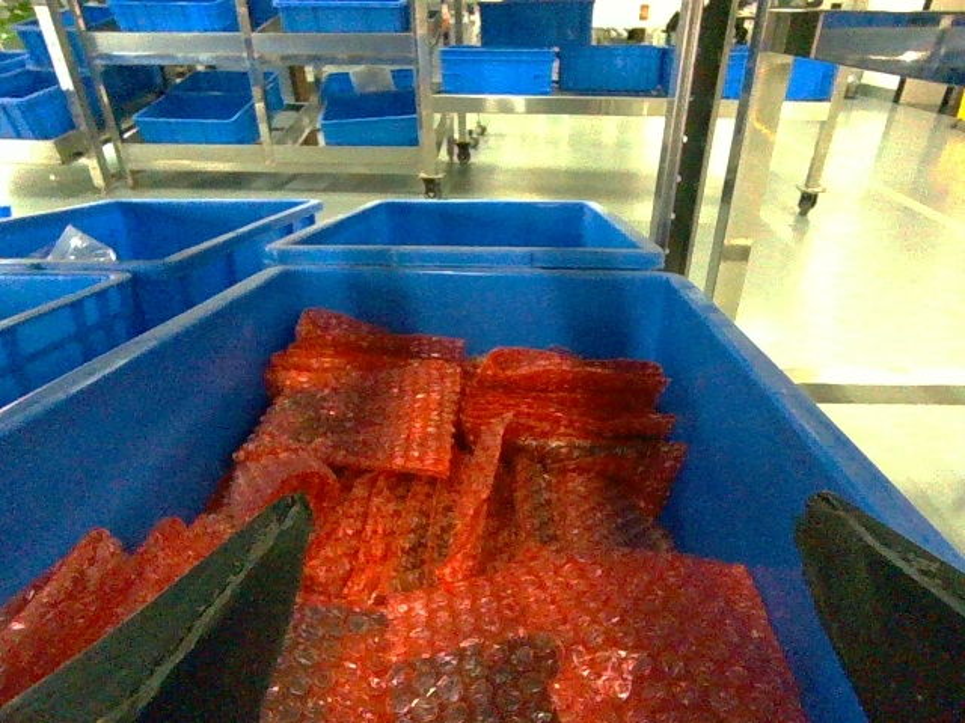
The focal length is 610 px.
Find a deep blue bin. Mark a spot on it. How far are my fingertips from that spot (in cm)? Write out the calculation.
Where the fingertips would meet: at (545, 511), depth ≈ 10.1 cm
Deep blue bin: at (545, 234), depth ≈ 94.3 cm
Ahead = object depth - fingertip depth = 94.3 - 10.1 = 84.2 cm
Right of the fingertips ≈ 7.4 cm
Down from the fingertips ≈ -24.2 cm
Distance = sqrt(ahead^2 + right^2 + down^2) = sqrt(84.2^2 + 7.4^2 + (-24.2)^2) = 87.9 cm
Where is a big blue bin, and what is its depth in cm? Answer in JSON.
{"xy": [128, 413], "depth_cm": 30.9}
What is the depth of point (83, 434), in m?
0.278
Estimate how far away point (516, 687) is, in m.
0.219
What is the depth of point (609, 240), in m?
0.714
